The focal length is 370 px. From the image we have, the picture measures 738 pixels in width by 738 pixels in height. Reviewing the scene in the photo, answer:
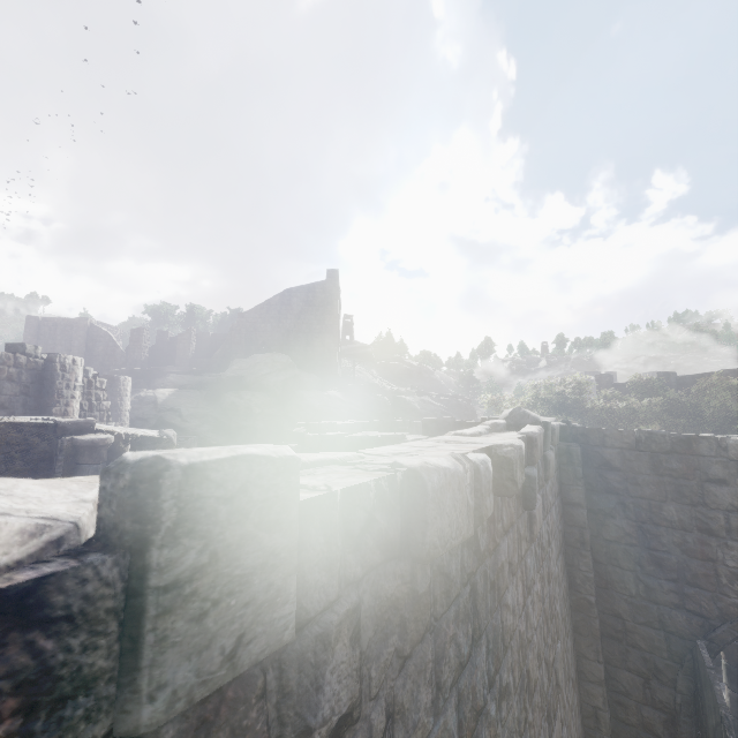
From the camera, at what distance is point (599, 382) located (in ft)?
121

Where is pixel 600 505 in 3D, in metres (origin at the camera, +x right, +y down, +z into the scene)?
(4.22, 2.50, 6.74)

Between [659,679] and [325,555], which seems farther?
[659,679]

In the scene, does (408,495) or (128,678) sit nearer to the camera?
(128,678)

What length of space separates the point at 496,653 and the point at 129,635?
2821 millimetres

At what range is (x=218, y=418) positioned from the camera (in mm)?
28578

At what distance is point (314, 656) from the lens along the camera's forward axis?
101cm

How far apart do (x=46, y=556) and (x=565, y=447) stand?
24.7 ft

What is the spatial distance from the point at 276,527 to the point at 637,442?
24.6 ft

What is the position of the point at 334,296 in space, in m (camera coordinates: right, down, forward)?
(-3.58, -7.57, 38.78)

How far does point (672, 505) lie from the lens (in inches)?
243

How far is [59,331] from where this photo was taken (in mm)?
36719

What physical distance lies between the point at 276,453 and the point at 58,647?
472 millimetres

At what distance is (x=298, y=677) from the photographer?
3.14ft

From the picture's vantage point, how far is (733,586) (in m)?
5.70

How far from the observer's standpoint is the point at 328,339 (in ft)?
125

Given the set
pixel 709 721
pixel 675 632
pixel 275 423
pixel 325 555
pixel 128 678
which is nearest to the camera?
pixel 128 678

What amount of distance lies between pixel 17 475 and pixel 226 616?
9845 millimetres

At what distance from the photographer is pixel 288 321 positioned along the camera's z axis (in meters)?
38.5

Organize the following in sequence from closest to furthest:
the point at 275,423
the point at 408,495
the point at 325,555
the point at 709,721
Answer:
the point at 325,555, the point at 408,495, the point at 709,721, the point at 275,423

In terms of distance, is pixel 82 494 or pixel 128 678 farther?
pixel 82 494

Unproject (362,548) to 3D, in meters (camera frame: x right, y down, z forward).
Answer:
(-0.02, 0.60, 1.23)

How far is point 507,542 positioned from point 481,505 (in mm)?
1399
